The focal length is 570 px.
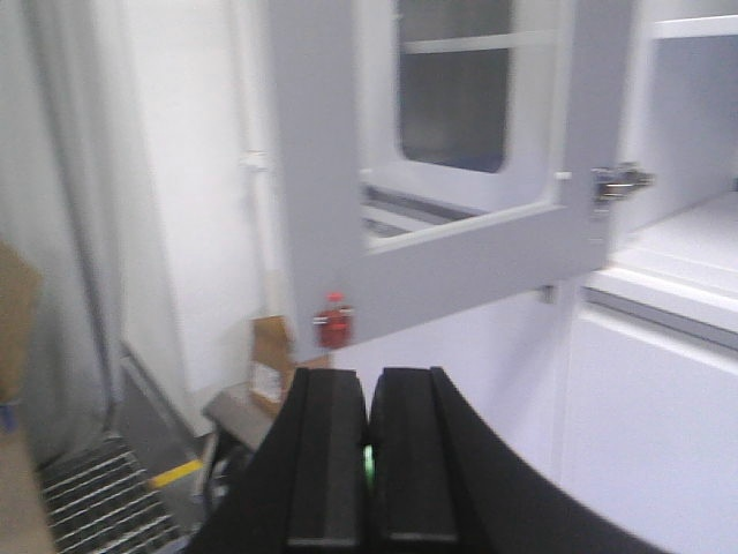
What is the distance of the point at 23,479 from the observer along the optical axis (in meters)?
1.018

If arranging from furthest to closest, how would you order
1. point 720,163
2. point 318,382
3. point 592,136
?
point 720,163
point 592,136
point 318,382

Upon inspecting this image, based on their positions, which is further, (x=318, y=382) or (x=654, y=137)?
(x=654, y=137)

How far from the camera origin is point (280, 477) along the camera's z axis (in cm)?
8.1

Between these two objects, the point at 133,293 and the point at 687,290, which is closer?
the point at 687,290

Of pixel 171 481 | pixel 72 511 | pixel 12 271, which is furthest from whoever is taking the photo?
pixel 171 481

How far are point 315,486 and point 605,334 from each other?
73.7 centimetres

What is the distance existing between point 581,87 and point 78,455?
1519 millimetres

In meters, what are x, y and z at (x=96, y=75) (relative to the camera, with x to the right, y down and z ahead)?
(-0.656, -0.440, 1.378)

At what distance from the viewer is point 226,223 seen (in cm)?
160.9

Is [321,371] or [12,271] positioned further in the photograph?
[12,271]

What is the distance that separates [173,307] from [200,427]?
1.342ft

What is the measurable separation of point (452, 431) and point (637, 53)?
68.2cm

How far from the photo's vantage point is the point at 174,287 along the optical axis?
1583mm

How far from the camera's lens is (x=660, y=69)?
709mm

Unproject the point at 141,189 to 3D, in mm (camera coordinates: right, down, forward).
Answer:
(-607, -184, 1523)

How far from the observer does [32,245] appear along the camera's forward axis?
1405 millimetres

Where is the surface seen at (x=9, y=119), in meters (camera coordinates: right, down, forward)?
(-0.821, -0.318, 1.309)

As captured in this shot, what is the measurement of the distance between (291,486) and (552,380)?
813 mm

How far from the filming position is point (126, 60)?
4.546 ft

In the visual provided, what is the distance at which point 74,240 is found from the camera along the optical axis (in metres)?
1.458

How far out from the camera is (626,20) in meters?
0.626

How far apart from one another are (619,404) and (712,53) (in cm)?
47.8
